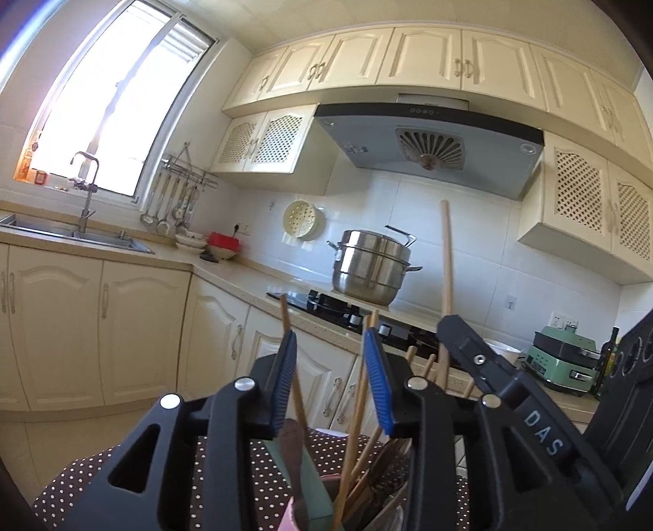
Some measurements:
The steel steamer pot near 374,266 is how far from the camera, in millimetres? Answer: 882 mm.
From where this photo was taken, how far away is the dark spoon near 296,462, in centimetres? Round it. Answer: 12 cm.
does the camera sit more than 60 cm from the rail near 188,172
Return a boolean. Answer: True
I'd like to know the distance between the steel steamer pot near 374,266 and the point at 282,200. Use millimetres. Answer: 938 mm.
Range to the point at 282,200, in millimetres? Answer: 1566 mm.
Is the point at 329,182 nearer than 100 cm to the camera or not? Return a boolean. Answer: False
